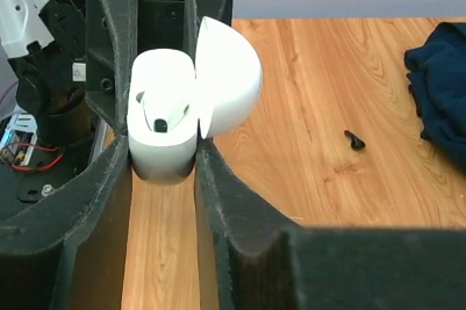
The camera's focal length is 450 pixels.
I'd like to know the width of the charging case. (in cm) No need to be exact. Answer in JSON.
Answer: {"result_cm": 4}
